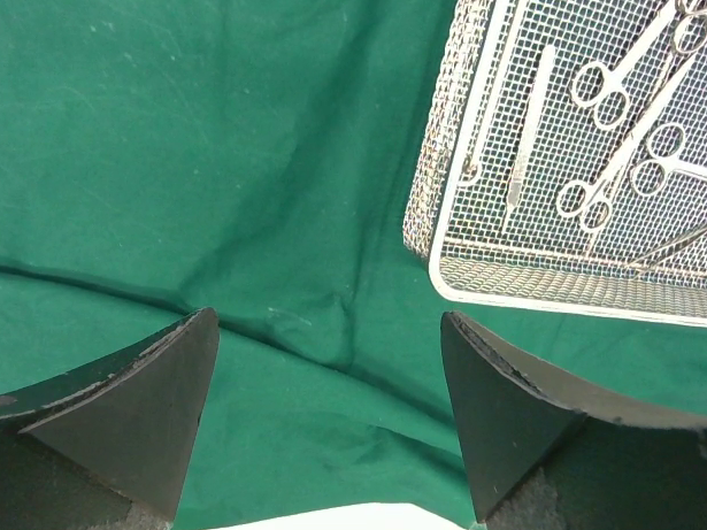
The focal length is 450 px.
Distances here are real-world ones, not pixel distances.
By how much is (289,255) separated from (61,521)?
230 mm

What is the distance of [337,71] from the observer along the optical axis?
0.862ft

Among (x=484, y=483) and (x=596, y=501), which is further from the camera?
(x=484, y=483)

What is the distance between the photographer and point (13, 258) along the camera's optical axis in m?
0.264

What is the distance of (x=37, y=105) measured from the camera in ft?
0.778

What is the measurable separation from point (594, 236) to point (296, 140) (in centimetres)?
23.9

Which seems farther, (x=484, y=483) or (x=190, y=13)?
(x=190, y=13)

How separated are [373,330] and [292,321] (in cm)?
6.6

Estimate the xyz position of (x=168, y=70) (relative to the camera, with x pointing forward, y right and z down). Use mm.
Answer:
(244, -101, -106)

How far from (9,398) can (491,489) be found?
0.096 meters

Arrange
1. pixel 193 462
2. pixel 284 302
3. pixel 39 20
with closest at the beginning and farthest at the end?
1. pixel 39 20
2. pixel 284 302
3. pixel 193 462

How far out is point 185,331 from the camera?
0.118m

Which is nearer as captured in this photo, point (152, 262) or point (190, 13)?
point (190, 13)

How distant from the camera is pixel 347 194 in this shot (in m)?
0.284

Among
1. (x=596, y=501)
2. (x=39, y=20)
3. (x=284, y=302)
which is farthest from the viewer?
(x=284, y=302)

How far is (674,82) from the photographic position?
30.9cm

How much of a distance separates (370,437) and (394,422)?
4.4cm

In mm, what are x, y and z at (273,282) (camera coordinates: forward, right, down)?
(298, -53, 11)

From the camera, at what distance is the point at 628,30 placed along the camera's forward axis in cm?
29.0

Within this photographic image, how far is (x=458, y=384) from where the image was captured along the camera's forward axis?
5.01 inches

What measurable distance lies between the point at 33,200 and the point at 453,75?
0.816 feet

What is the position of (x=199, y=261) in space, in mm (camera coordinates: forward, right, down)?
(287, -98, -2)

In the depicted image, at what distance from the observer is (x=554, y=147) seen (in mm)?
312
